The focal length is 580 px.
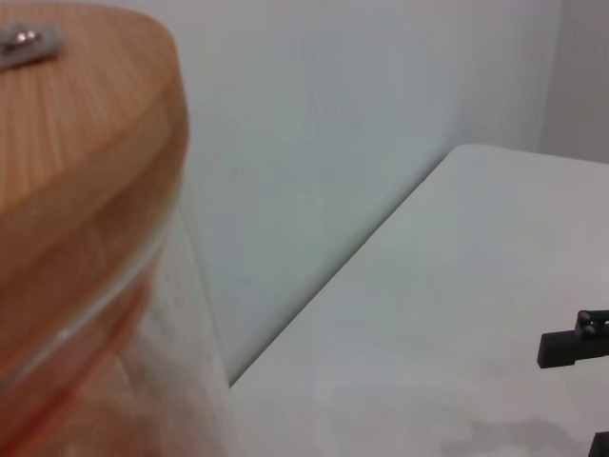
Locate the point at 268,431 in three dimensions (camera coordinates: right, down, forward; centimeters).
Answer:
(-2.0, 13.9, 40.3)

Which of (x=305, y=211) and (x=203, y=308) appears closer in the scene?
(x=203, y=308)

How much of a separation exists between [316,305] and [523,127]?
686 millimetres

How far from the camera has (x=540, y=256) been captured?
0.552 m

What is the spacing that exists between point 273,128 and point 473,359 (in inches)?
9.15

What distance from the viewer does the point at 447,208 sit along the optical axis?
636 mm

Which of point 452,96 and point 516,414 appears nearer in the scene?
point 516,414

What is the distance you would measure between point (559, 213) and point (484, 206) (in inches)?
2.90

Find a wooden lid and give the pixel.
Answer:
(76,143)

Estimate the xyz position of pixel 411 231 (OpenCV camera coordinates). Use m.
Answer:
(0.117, 0.001, 0.600)

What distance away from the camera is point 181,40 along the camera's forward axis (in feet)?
1.069

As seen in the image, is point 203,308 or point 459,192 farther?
point 459,192

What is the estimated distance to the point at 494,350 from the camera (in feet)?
1.490

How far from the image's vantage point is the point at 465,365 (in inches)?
17.43

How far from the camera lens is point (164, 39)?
315mm

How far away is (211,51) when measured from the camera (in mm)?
348

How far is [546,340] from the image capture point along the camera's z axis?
29.1 centimetres

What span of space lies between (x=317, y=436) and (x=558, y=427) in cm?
16.1
